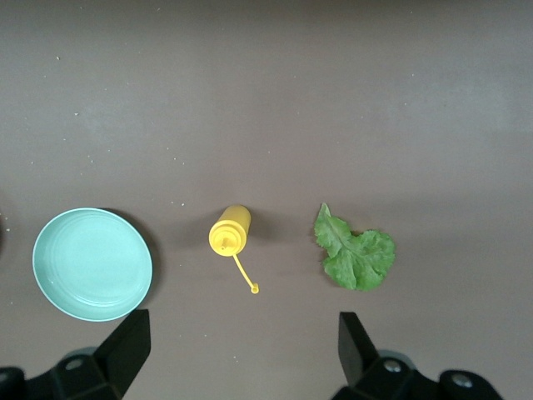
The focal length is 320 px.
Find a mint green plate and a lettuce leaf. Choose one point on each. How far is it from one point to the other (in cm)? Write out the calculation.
Mint green plate: at (92, 257), depth ≈ 55.1 cm
Lettuce leaf: at (358, 262), depth ≈ 55.2 cm
Gap in the image plane ≈ 45.8 cm
Depth gap = 55.2 - 55.1 = 0.1 cm
Distance = sqrt(gap in the image plane^2 + depth gap^2) = sqrt(45.8^2 + 0.1^2) = 45.8 cm
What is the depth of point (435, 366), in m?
0.593
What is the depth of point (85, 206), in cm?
54.1
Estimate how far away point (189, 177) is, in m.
0.534
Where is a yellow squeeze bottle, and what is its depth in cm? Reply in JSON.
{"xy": [228, 233], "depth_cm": 39.9}
